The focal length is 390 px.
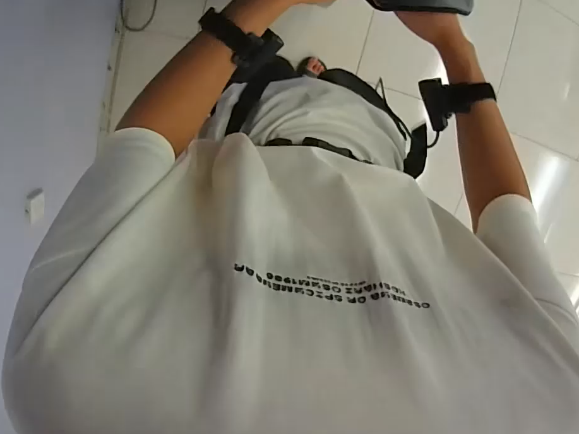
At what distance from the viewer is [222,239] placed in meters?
0.294

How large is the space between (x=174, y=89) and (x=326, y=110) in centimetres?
18.4

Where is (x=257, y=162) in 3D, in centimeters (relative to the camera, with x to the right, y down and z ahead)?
(-3.1, -5.4, 37.7)

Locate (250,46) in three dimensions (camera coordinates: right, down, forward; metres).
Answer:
(-0.039, -0.171, 0.361)

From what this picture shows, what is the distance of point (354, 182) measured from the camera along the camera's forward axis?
1.215 ft

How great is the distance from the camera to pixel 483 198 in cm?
41.8

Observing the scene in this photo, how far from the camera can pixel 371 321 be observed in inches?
9.30

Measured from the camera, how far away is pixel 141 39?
1314mm

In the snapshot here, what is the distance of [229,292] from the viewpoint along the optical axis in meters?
0.227

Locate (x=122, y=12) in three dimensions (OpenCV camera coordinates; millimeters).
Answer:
(-637, -765, 1225)

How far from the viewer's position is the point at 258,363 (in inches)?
7.63

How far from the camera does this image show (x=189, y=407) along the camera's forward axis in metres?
0.164

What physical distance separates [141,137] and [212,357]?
22.7cm

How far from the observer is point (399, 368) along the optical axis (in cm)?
20.6

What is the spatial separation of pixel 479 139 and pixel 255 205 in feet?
0.937
